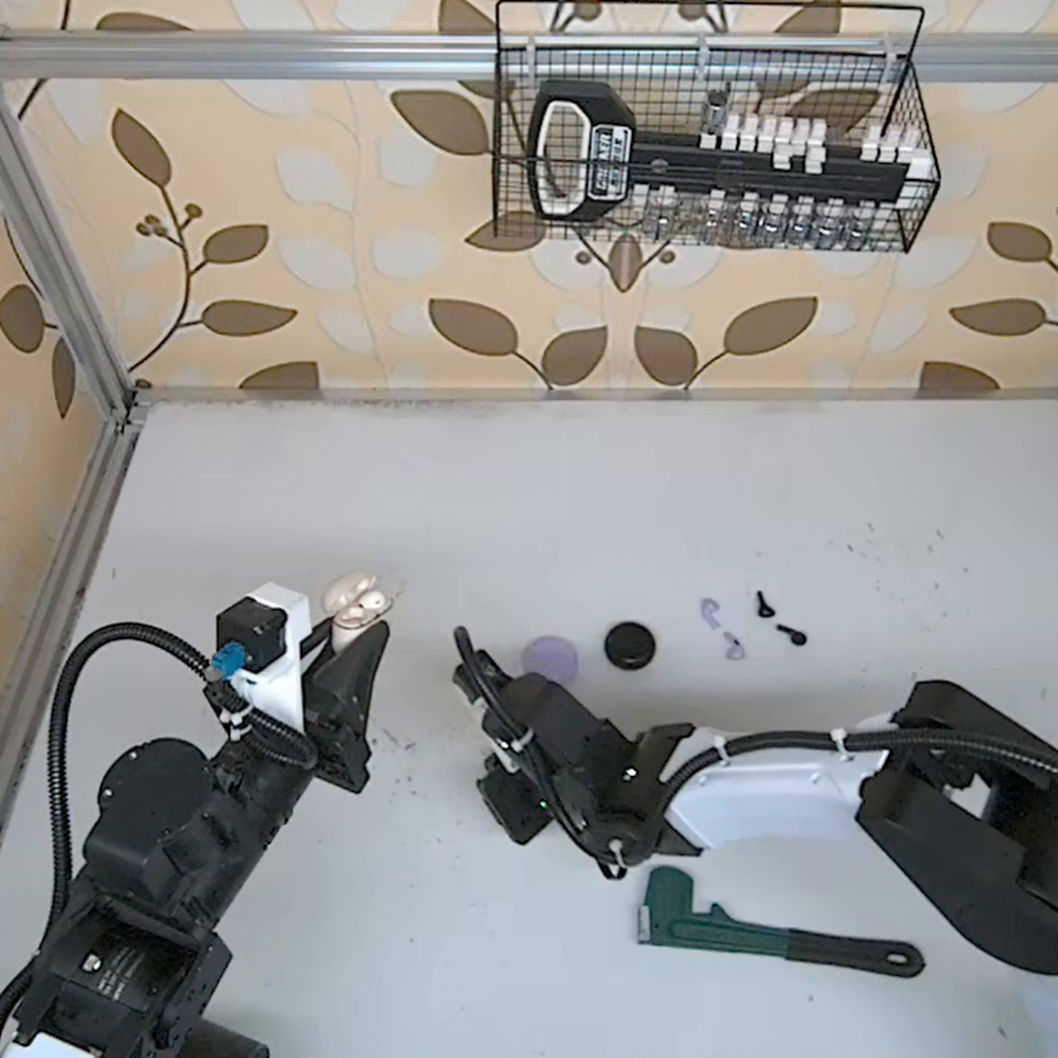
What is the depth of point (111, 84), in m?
0.97
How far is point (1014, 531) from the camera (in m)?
1.11
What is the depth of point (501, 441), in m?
1.22
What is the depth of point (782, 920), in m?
0.84
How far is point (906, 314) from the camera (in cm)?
117.5
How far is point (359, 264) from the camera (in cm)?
112.7
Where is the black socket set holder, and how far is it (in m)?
(590, 156), 0.851 m
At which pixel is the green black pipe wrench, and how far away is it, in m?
(668, 917), 0.841 m
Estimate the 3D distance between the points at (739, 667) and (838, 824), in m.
0.46
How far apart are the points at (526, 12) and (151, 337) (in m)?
0.57
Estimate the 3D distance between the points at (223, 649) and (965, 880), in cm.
39.3
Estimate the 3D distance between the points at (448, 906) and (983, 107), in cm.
86.2
